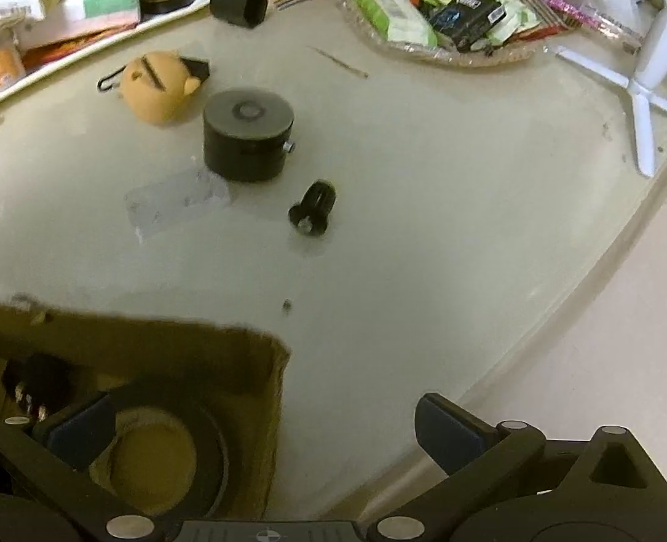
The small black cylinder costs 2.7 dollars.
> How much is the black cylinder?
2.7 dollars
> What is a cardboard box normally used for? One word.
Storage
> Which has the larger depth value, the black tape roll at x=163, y=449 or the black cylinder at x=249, y=135?
black cylinder
> Please report the distance between the lens and the small black knob at x=313, y=212. Give it in mm. Just the number.
275
> How far off is the point at x=157, y=86 from whoever took this picture? Give it in mm. Just the number.
302
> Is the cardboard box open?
Yes, the cardboard box is open at the top.
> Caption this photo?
A robot gripper hovers over a pale table with an open cardboard box and scattered small items.
